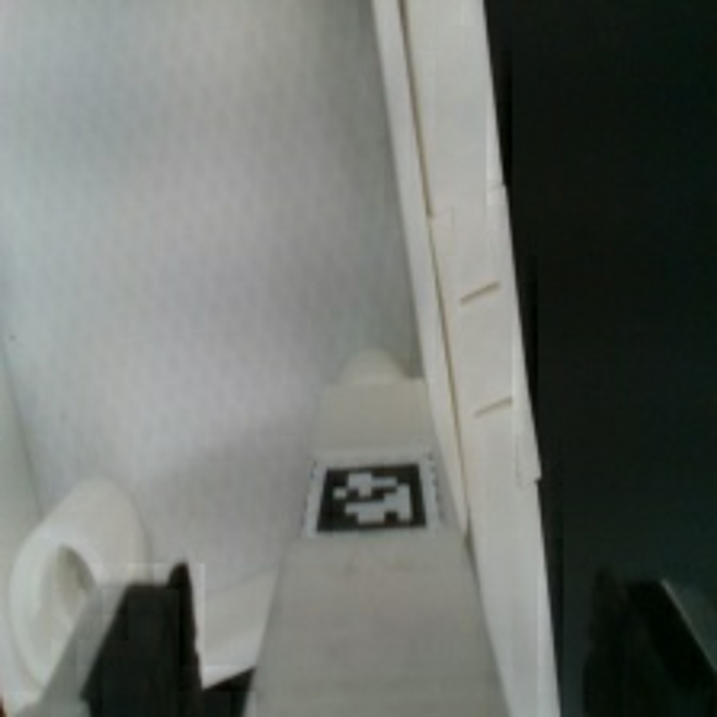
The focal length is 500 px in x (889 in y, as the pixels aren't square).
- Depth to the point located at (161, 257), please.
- roughly 0.172 metres
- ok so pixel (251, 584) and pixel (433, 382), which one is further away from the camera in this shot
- pixel (251, 584)
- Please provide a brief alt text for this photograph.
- A close view shows several pale parts on and around a light surface beside a dark area.
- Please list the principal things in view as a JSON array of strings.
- ["pale elongated part with a square marker", "white hollow cylinder", "light flat surface", "white raised edge", "dark gripper fingers"]
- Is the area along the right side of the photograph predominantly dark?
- Yes, the area along the right side is predominantly dark.
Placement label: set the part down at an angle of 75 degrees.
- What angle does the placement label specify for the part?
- 75 degrees
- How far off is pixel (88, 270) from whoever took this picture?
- roughly 0.173 metres
